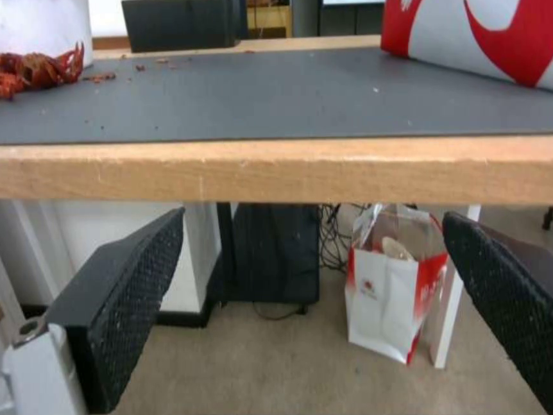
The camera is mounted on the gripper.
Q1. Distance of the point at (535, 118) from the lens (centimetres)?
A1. It's 20.0 centimetres away.

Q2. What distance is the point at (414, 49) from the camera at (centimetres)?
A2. The depth is 39.2 centimetres.

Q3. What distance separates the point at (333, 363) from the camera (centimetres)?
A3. I'd say 103.7 centimetres.

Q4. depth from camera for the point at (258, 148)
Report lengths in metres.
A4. It's 0.193 metres away.

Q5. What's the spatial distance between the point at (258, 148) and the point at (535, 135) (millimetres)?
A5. Around 170 millimetres.

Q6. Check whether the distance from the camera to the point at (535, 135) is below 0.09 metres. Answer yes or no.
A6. no

